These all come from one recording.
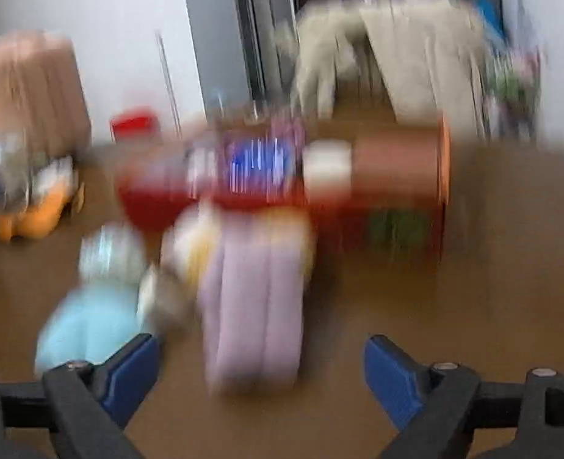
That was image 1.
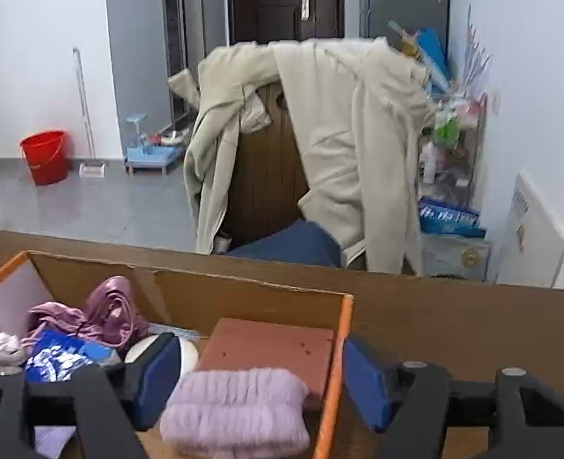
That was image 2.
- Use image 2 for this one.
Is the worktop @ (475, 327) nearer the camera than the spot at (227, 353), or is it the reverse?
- the spot at (227, 353)
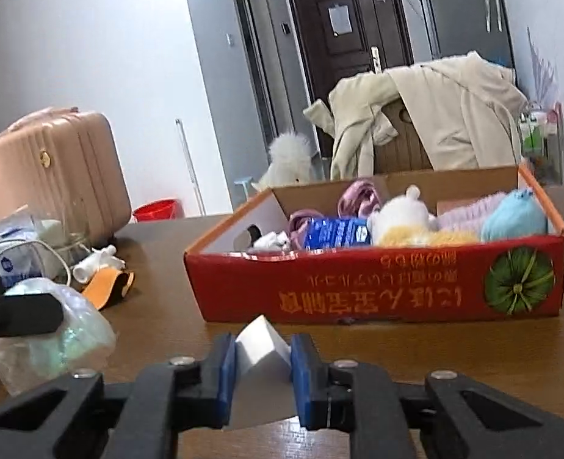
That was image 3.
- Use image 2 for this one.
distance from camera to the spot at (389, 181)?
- 90.6 centimeters
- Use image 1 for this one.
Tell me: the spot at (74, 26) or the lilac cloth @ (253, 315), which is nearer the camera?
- the lilac cloth @ (253, 315)
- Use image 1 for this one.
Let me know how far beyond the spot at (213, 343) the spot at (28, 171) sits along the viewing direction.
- 38.7 centimeters
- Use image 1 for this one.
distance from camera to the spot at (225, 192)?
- 40.4 centimeters
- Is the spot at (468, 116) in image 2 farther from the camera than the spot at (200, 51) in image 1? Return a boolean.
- false
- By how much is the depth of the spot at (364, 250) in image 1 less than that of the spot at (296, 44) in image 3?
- 416.3 centimeters
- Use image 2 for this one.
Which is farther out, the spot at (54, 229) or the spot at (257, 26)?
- the spot at (257, 26)
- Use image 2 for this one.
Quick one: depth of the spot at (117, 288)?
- 35.6 centimeters
